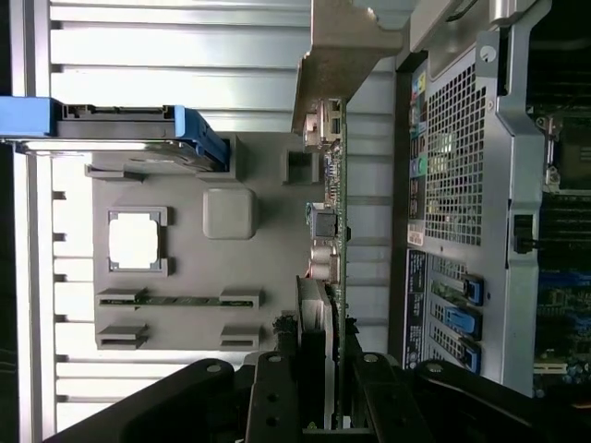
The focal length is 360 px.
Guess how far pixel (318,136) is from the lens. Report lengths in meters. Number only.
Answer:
0.138
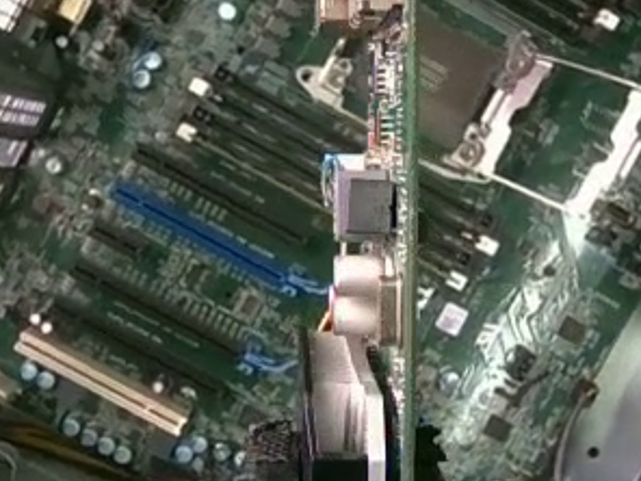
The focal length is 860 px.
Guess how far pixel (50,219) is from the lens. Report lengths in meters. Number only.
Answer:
0.394
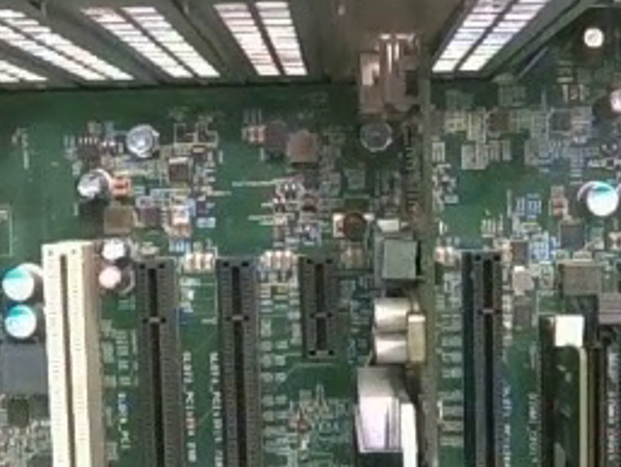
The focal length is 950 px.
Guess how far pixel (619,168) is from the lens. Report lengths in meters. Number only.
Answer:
0.237
